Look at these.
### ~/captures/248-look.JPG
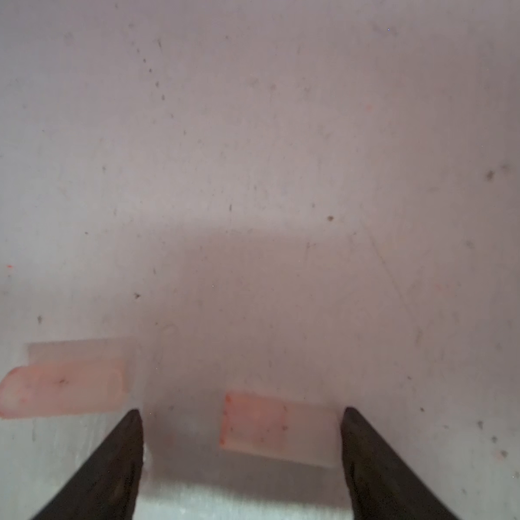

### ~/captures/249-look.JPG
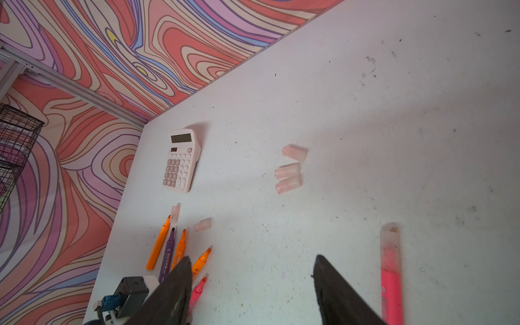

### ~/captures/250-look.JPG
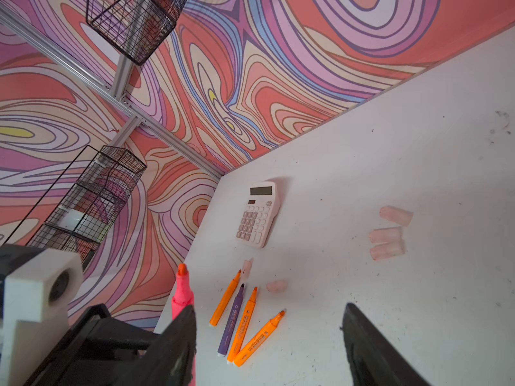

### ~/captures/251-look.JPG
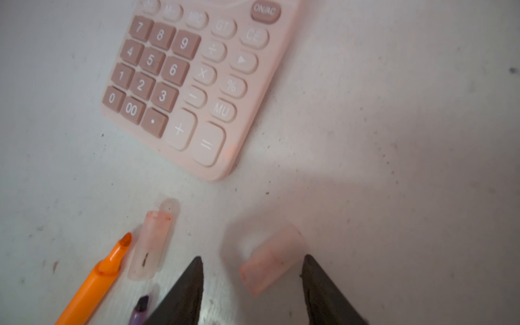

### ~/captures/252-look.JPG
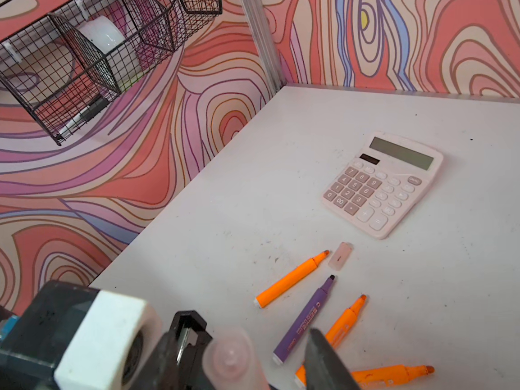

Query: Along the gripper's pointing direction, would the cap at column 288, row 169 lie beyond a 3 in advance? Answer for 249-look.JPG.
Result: Yes
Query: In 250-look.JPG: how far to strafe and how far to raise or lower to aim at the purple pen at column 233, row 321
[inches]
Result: Left 2.3 in; down 12.1 in
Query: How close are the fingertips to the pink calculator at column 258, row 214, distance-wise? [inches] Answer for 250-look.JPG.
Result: 16.8 in
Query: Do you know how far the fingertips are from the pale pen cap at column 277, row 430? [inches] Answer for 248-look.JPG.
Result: 0.6 in
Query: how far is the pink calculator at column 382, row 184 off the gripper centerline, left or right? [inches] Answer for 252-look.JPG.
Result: Right 8.7 in
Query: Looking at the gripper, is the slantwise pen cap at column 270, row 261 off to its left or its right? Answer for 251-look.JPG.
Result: Right
